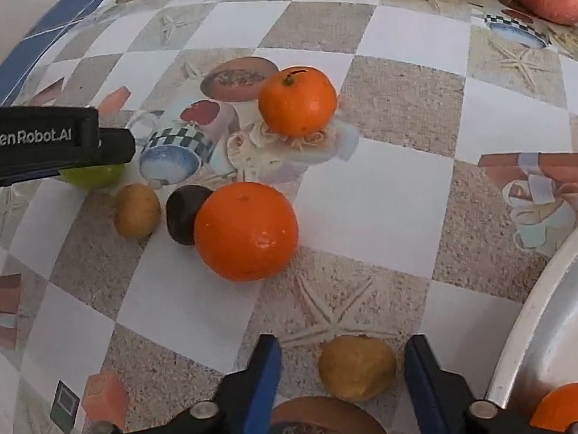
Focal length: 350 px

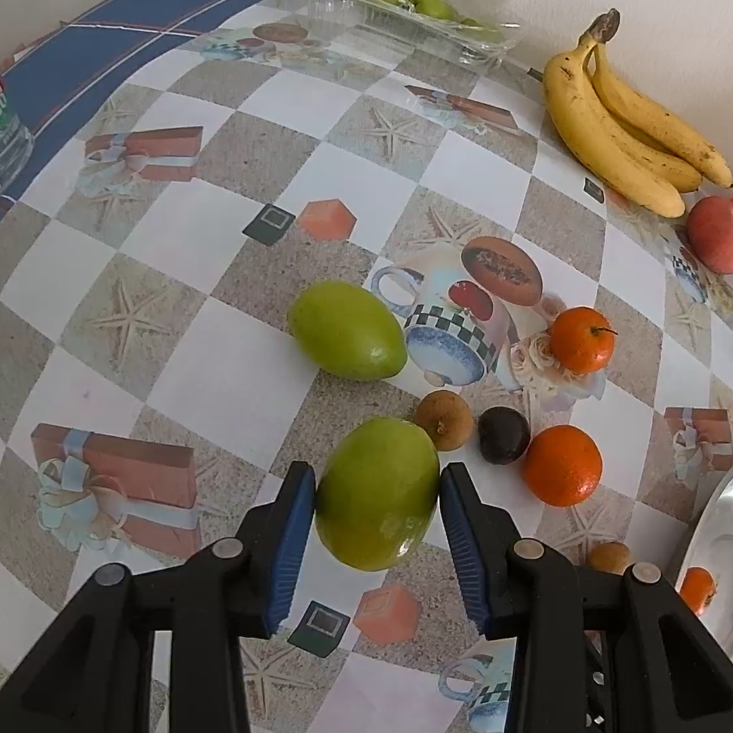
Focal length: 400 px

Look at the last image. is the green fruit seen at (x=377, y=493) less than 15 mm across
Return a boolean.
false

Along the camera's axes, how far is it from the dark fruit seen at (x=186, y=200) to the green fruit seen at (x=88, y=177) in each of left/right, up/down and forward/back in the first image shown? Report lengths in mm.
69 mm to the left; 18 mm up; 9 mm forward

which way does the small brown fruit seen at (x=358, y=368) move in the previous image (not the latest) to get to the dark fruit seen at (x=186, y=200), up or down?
up

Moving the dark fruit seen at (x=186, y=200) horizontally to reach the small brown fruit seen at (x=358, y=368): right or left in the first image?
right

